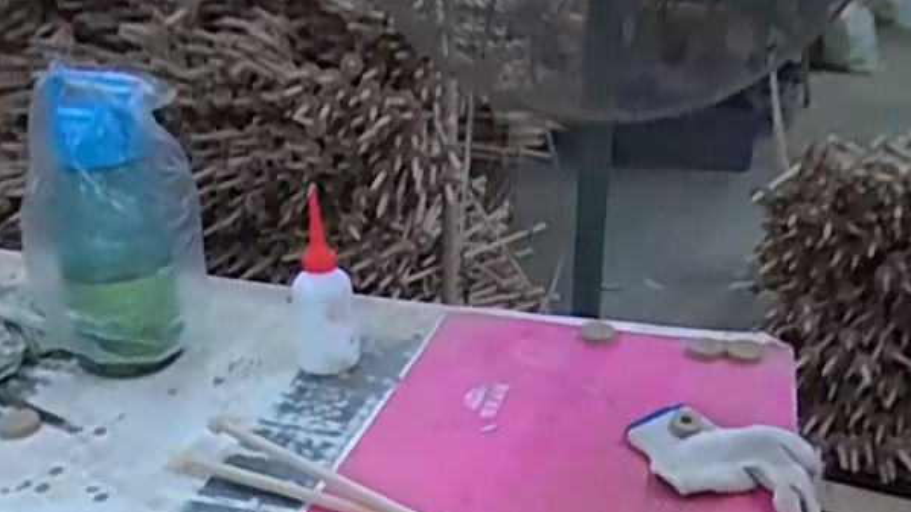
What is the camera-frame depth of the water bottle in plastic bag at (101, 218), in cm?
89.5
